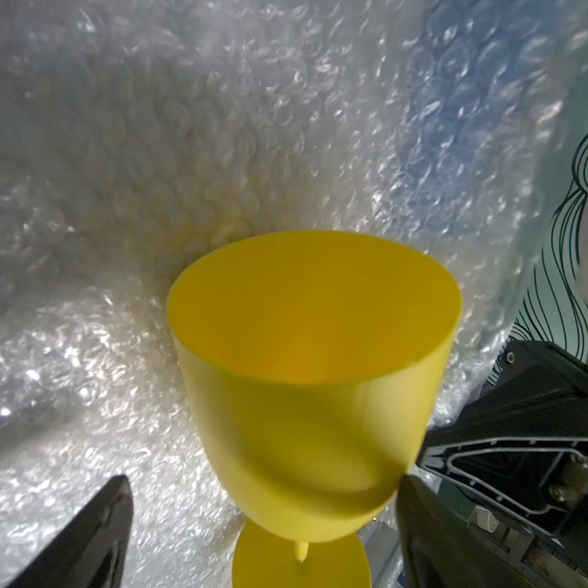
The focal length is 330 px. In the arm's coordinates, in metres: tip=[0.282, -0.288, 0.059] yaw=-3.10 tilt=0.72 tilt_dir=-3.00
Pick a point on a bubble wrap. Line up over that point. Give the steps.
Bubble wrap: pixel (49, 203)
Going straight down, the gripper lands at: (172, 392)
Offset right in the image: about -0.027 m
Offset up in the image: about 0.072 m
Image right, in the arm's axes = (cos(yaw), sin(yaw)) = (cos(-3.10), sin(-3.10)) = (-0.999, -0.042)
Image up, in the arm's axes = (-sin(yaw), cos(yaw)) = (0.042, -0.999)
Move = offset right * image right + offset up * image up = -0.027 * (-0.999, -0.042) + 0.072 * (0.042, -0.999) = (0.030, -0.071) m
Goal = tip + move = (0.282, -0.288) + (0.030, -0.071) = (0.312, -0.359) m
Length of the move = sqrt(0.030^2 + (-0.071)^2) = 0.077 m
Lined up before the move (within 0.02 m)? 0.077 >= 0.02, so no
